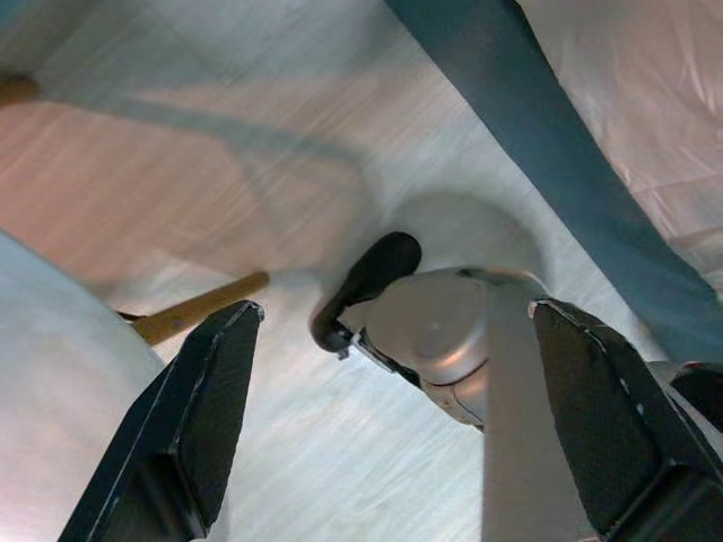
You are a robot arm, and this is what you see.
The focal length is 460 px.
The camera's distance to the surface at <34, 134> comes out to 565 millimeters.
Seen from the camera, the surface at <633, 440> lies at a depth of 73 millimeters.
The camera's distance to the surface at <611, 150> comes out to 378 millimeters.
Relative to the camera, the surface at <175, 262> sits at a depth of 603 millimeters.
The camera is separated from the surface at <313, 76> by 592 millimeters.
